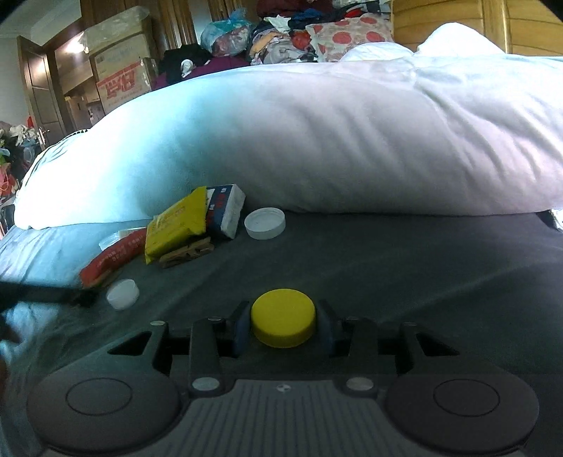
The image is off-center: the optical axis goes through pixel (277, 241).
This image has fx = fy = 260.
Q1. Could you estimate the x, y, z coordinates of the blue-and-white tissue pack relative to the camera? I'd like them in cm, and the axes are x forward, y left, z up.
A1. [26.3, 6.1, 3.6]

